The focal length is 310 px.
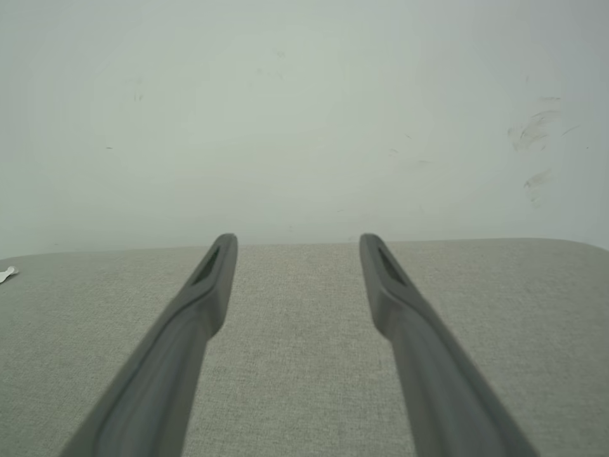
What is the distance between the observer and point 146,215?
2.376ft

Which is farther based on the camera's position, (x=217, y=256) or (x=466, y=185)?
(x=466, y=185)

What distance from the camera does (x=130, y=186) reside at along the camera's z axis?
0.70 m

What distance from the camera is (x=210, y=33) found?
55.0 cm

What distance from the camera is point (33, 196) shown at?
74.6 centimetres

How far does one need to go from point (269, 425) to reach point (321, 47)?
563mm

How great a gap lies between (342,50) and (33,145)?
0.73 meters

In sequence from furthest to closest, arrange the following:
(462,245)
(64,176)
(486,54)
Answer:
1. (64,176)
2. (486,54)
3. (462,245)

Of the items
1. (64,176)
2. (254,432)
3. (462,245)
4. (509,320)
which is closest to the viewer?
(254,432)

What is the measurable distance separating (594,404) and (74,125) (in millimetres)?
911

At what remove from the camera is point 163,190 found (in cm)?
69.1

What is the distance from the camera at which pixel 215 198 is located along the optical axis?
2.244 ft

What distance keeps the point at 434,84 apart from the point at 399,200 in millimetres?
222

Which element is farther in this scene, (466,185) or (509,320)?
(466,185)

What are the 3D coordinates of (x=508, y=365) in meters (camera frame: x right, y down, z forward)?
(0.164, 0.111, 0.250)

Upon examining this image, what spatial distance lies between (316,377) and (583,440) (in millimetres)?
182

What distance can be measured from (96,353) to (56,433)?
83mm

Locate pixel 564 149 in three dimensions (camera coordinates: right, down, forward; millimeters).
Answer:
(472, -144, 557)

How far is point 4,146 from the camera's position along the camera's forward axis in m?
0.69

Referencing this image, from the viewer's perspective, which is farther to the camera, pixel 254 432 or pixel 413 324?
pixel 254 432

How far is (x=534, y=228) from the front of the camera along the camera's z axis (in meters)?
0.63

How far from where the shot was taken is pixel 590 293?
0.32 meters

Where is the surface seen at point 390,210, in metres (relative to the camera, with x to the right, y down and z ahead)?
(0.178, -0.038, 0.649)
